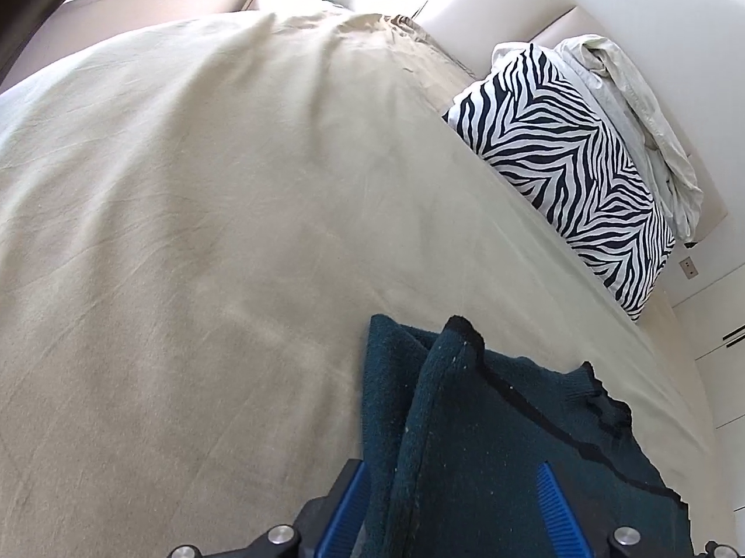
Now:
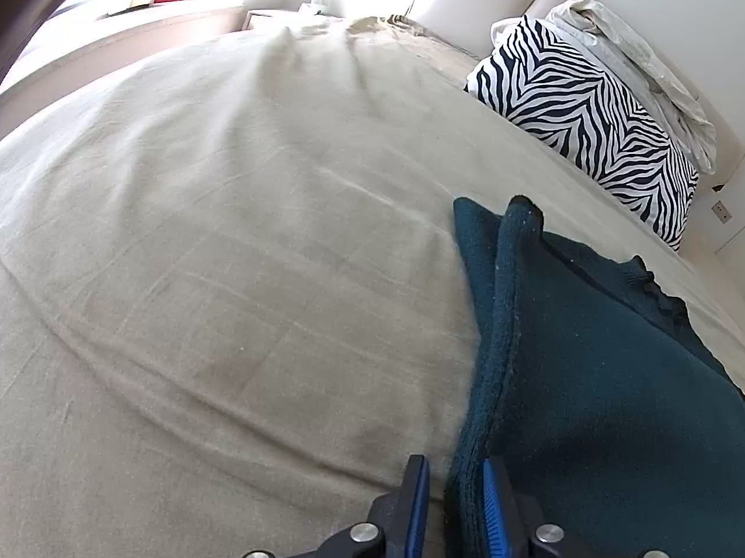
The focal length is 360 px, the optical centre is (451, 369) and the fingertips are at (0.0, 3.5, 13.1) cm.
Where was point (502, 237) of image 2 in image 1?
[422, 383]
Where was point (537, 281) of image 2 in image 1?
[458, 432]
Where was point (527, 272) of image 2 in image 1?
[445, 426]
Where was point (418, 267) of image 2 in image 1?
[297, 455]
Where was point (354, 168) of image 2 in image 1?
[245, 275]
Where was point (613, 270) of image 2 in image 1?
[555, 385]
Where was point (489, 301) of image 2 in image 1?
[386, 485]
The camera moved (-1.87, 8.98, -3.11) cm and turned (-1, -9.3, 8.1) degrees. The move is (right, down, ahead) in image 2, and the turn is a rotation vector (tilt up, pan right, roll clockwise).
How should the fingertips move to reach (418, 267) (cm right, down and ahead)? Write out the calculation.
In image 1: (297, 455)
Lens distortion: large, but it has little effect on this depth
With the camera's turn undone = (297, 455) rotated by (1, 9.3, -8.1) degrees = (375, 460)
Parallax in y = 460 - 267 = 193 px
Pixels from centre = 460 - 369 = 91 px
Depth = (focal length × move down - pixels from centre × move ahead) / parallax = (360 × 8.98 - 91 × (-3.11)) / 193 = (3232.8 - (-283.01)) / 193 = 3515.81 / 193 = 18.2 cm
Right of the camera = (x - centre x) × depth / focal length = (418 - 451) × 18.2 / 360 = -1.7 cm
Down from the camera = (y - centre y) × depth / focal length = (267 - 369) × 18.2 / 360 = -5.2 cm
Offset = (right, down, depth) - fingertips = (-1.7, -5.2, 18.2) - (0.0, 3.5, 13.1) = (-1.7, -8.7, 5.1) cm
Between the fingers? no
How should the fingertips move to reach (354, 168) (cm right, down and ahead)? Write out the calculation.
In image 1: (245, 275)
Lens distortion: too large to triangulate
Estimated depth ≈ 19.5 cm
Right of the camera ≈ -6.1 cm
Down from the camera ≈ -12.6 cm
Offset = (right, down, depth) - fingertips = (-6.1, -12.6, 19.5) - (0.0, 3.5, 13.1) = (-6.1, -16.1, 6.4) cm
Between the fingers? no
